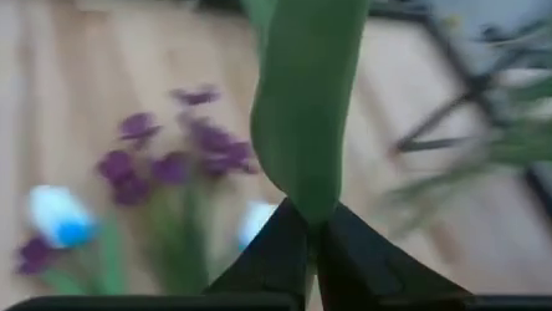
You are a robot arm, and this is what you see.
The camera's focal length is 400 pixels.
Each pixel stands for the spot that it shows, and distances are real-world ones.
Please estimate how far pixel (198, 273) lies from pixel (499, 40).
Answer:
Roughly 3120 millimetres in a straight line.
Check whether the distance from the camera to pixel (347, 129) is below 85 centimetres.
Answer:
yes
